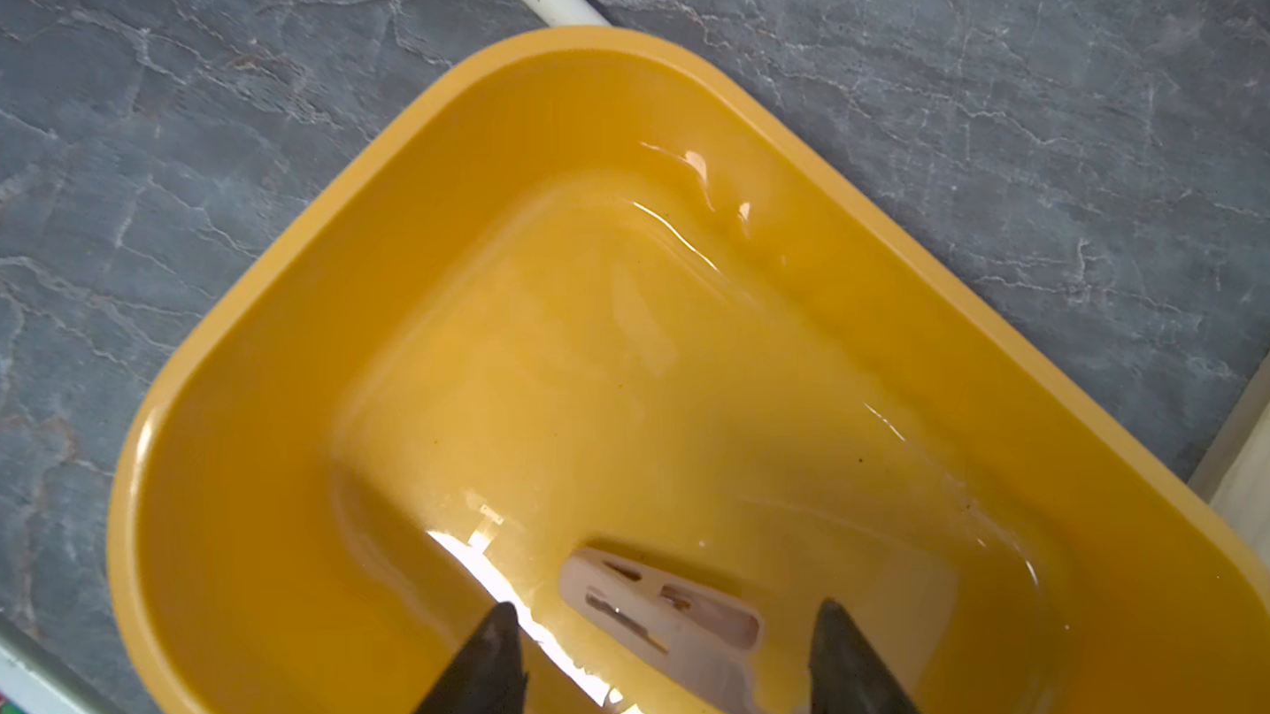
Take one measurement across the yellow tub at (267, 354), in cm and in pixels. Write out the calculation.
Actual span: about 20.9 cm
Opposite edges: (127, 438), (1132, 438)
Span in pixels = 1132 - 127 = 1005 px
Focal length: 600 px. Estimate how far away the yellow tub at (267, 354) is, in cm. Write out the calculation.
Depth = focal length * actual span / span in pixels = 600 * 20.9 / 1005 = 12.5 cm
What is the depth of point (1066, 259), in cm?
21.2
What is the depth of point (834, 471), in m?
0.188
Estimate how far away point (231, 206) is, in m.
0.189
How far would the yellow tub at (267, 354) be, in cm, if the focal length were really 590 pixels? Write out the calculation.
Depth = focal length * actual span / span in pixels = 590 * 20.9 / 1005 = 12.3 cm
